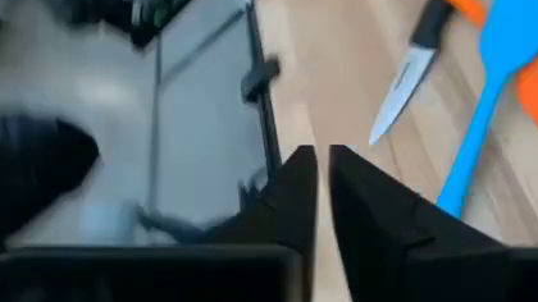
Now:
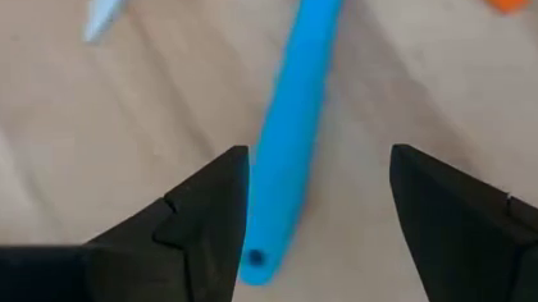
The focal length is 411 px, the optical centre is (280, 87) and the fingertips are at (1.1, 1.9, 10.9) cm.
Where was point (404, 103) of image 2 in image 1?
[516, 205]
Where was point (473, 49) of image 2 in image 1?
out of view
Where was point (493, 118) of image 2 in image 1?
out of view
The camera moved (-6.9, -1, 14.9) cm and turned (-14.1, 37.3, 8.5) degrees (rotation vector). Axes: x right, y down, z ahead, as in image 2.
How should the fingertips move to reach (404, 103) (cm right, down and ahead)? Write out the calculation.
Same point in image 1: (516, 205)
Lens distortion: small
Corrected for the turn = (516, 205) rotated by (14.1, -37.3, -8.5) degrees = (229, 78)
Parallax in x = 229 - 404 = -175 px
Pixels from centre = 229 - 280 = -51 px
Depth = (focal length × move right - pixels from centre × move ahead) / parallax = (411 × (-6.9) - (-51) × 14.9) / (-175) = (-2835.9 - (-759.9)) / (-175) = -2076 / (-175) = 11.9 cm
Right of the camera = (x - centre x) × depth / focal length = (404 - 280) × 11.9 / 411 = 3.6 cm
Down from the camera = (y - centre y) × depth / focal length = (103 - 87) × 11.9 / 411 = 0.5 cm
From the fingertips = (right, down, depth) - fingertips = (3.6, 0.5, 11.9) - (1.1, 1.9, 10.9) = (2.5, -1.4, 1.0) cm
Between the fingers? maybe
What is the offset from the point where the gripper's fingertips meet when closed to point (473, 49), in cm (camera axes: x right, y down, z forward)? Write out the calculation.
Same point in image 1: out of view, so can't triangulate
Depth by eye ≈ 11.9 cm
Right of the camera = (x - centre x) × depth / focal length = (473 - 280) × 11.9 / 411 = 5.6 cm
Down from the camera = (y - centre y) × depth / focal length = (49 - 87) × 11.9 / 411 = -1.1 cm
From the fingertips = (right, down, depth) - fingertips = (5.6, -1.1, 11.9) - (1.1, 1.9, 10.9) = (4.5, -3.0, 1.0) cm
Between the fingers? no
